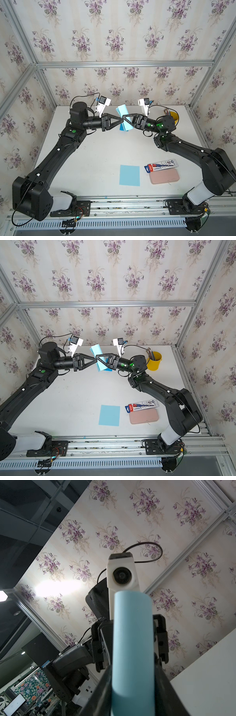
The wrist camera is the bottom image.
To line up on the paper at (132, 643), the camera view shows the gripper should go up.
